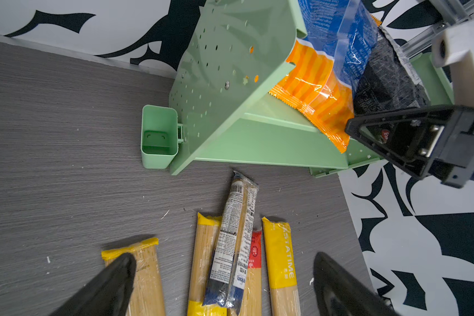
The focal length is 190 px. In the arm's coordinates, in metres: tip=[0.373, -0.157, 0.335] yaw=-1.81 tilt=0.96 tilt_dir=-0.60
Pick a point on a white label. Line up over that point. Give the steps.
White label: at (224, 250)
Where the gripper would land: (146, 251)
Gap right in the image: about 0.150 m
Gap up in the image: about 0.000 m
Image right, in the arm's axes = (cos(yaw), sin(yaw)) = (cos(-1.81), sin(-1.81)) = (-0.237, -0.972)
Image up, in the arm's axes = (-sin(yaw), cos(yaw)) = (0.972, -0.237)
Move = gap right * image right + gap up * image up = 0.150 * (-0.237, -0.972) + 0.000 * (0.972, -0.237) = (-0.036, -0.146) m
New position = tip + move = (0.373, -0.157) + (-0.036, -0.146) = (0.337, -0.303) m
Distance to move = sqrt((-0.036)^2 + (-0.146)^2) = 0.150 m
Lined up before moving (within 0.02 m)? 0.150 >= 0.02, so no
